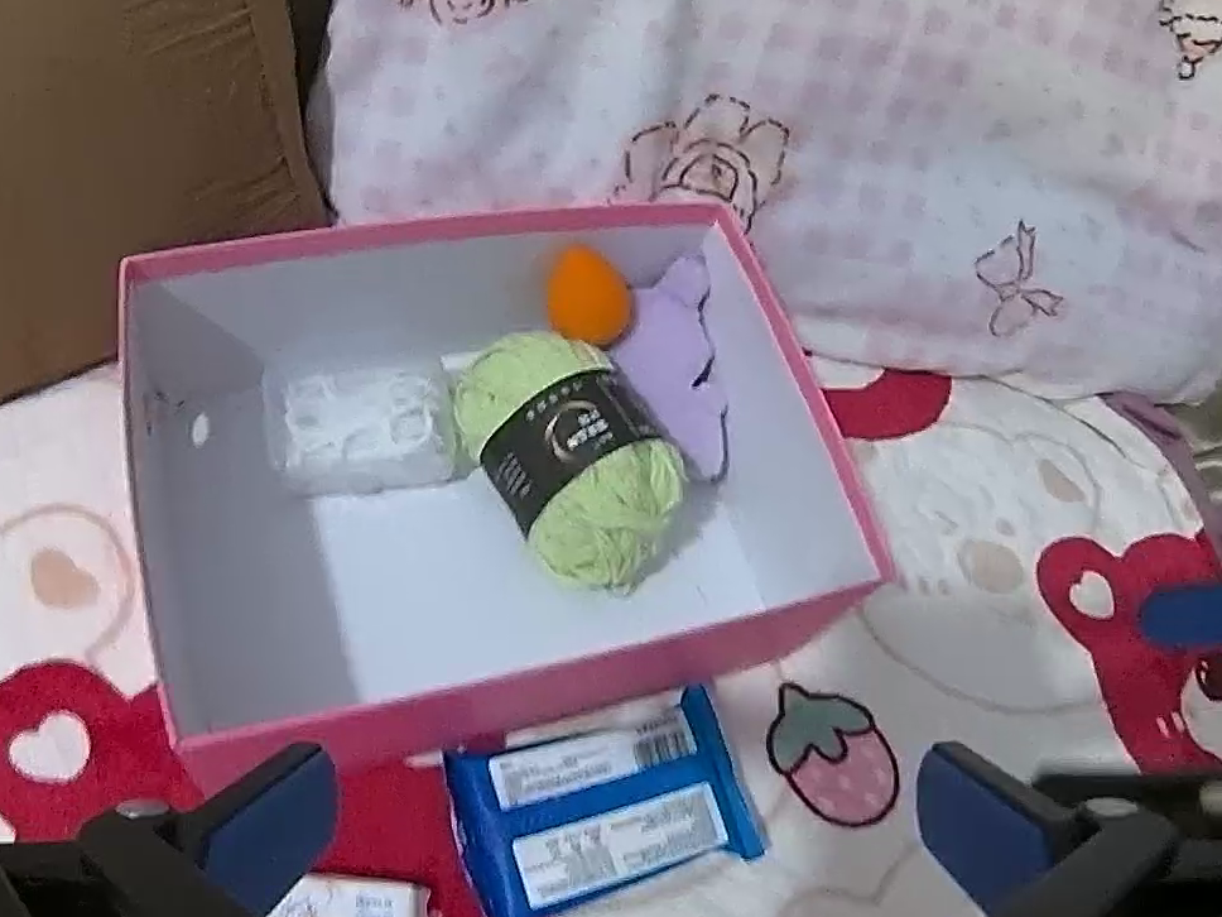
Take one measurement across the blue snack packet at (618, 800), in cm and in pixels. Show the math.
Actual size ≈ 12.8 cm
Edges: (461, 849), (732, 765)
Size in the image = √((732 - 461)² + (849 - 765)²) = 284 px
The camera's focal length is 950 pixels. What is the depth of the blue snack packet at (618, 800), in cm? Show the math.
Depth = focal length · actual size / size in the image = 950 · 12.8 / 284 = 42.8 cm
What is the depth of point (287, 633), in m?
0.41
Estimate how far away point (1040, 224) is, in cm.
51.3
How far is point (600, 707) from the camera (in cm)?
42.6
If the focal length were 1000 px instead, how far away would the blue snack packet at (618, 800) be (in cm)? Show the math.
Depth = focal length · actual size / size in the image = 1000 · 12.8 / 284 = 45.1 cm
